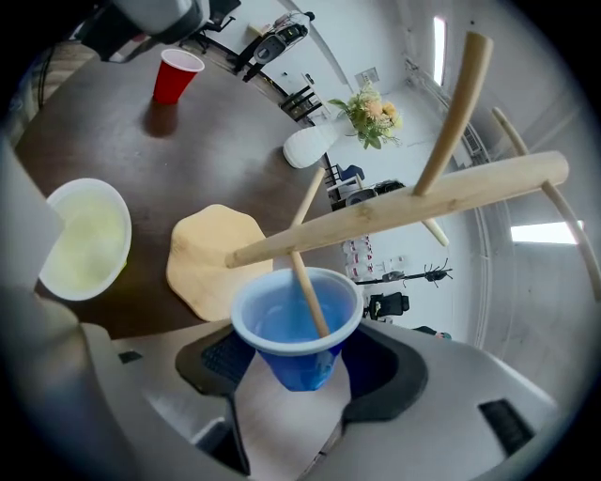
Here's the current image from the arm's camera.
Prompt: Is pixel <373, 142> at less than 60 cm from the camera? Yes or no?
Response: yes

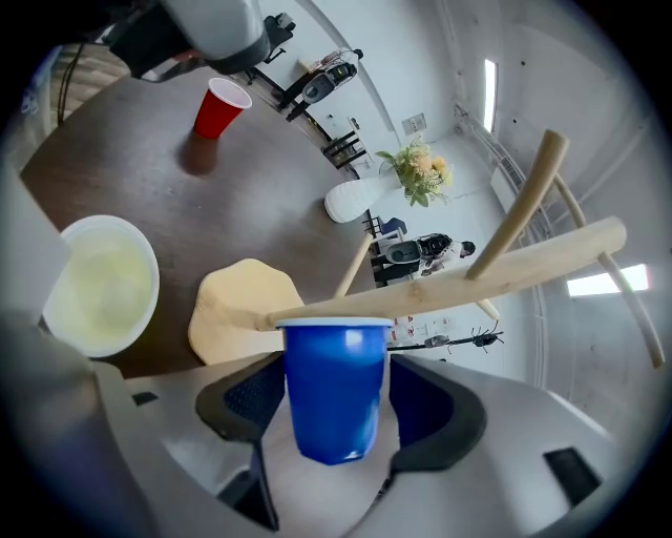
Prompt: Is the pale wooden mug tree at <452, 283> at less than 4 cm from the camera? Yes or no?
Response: no

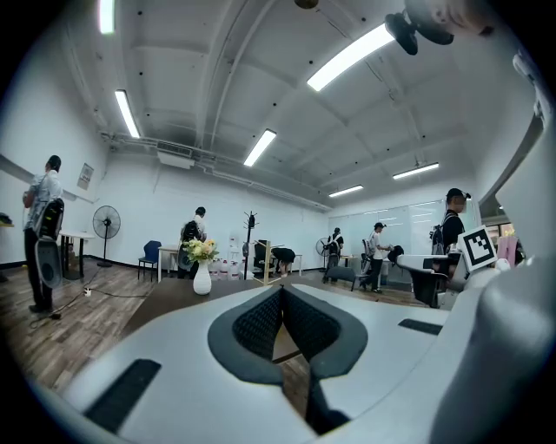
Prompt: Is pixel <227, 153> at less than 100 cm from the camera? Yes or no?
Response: no

